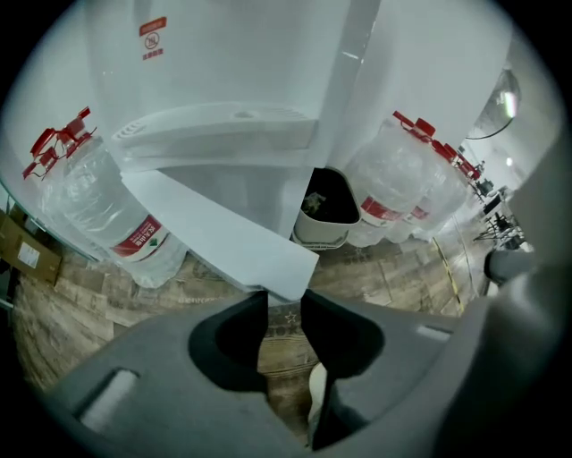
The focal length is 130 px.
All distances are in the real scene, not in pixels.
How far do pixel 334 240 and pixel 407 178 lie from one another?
283 mm

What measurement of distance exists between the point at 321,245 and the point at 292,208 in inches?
8.69

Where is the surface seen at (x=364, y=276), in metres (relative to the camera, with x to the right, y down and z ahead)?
(0.324, 0.210, 0.492)

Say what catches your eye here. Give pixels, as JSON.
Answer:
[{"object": "door", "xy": [223, 237]}]

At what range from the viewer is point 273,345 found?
0.333 meters

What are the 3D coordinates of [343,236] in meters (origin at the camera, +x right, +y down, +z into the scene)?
(0.199, 0.036, 0.441)

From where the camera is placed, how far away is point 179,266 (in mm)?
397

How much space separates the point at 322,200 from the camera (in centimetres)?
45.6

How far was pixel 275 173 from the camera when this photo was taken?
0.207m

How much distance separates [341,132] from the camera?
1.261ft

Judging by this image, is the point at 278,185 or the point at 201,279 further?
the point at 201,279

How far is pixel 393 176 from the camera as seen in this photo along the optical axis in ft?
0.920

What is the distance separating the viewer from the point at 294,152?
13.6 cm

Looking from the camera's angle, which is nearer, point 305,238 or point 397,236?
point 305,238

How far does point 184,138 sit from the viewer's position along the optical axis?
8.6cm

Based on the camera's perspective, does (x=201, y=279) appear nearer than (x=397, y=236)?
Yes

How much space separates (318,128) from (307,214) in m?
0.318

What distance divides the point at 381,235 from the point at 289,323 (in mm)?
489
